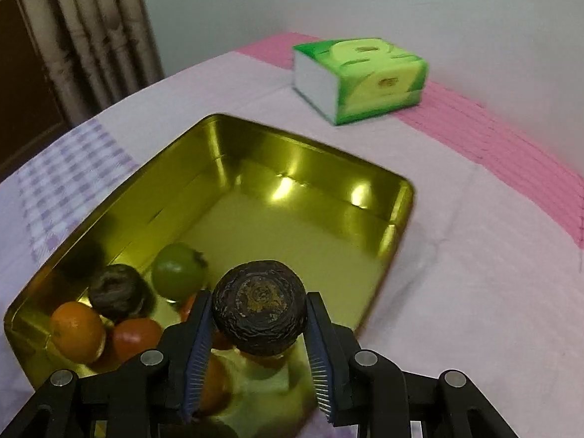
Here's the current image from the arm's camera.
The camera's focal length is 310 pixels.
Question: If only a small patch of counter is free, is the dark brown round fruit @ (259,306) the worse one to put there rather than the green tissue box @ (358,77)?
Answer: no

Question: From one position equally far from both, which of the green tissue box @ (358,77) or the dark brown round fruit @ (259,306) would only fit entirely in the frame at a wider zoom?
Answer: the green tissue box

